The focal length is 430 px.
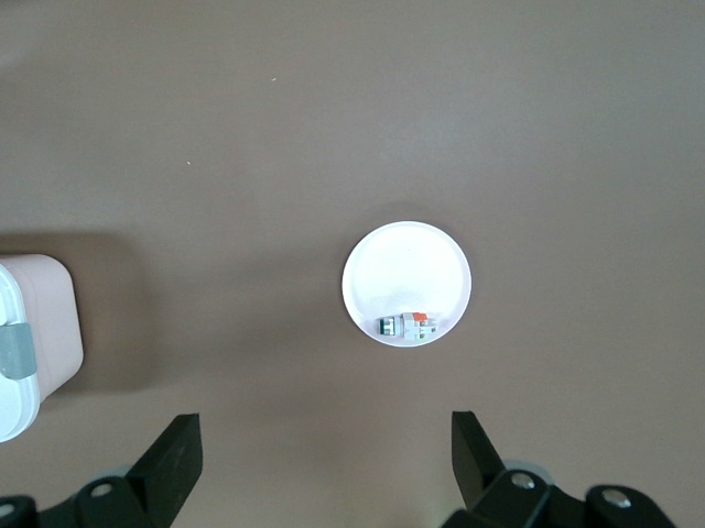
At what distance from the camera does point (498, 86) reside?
0.587 m

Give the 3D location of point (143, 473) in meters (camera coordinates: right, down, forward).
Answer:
(-0.057, 0.056, 0.114)

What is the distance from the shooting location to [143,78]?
0.589 m

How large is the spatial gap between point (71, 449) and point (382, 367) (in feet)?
1.719

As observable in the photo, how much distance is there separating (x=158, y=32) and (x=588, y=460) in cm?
91.3

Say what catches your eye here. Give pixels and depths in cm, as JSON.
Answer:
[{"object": "box", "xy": [33, 331], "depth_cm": 51.8}]

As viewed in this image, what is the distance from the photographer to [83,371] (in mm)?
662

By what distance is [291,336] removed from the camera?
0.650 m

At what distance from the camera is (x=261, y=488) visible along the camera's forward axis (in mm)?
696

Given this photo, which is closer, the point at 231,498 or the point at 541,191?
the point at 541,191

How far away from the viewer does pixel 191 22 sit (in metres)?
0.575

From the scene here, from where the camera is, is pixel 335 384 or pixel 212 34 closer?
pixel 212 34

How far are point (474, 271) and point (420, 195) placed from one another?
0.138 m

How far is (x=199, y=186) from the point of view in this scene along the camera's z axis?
0.613m

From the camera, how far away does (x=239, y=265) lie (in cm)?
63.2

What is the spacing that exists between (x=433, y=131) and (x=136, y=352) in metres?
0.557

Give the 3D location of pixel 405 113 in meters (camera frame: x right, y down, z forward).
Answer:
(0.071, -0.212, 0.594)

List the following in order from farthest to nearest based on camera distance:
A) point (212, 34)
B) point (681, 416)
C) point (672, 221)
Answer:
point (681, 416)
point (672, 221)
point (212, 34)
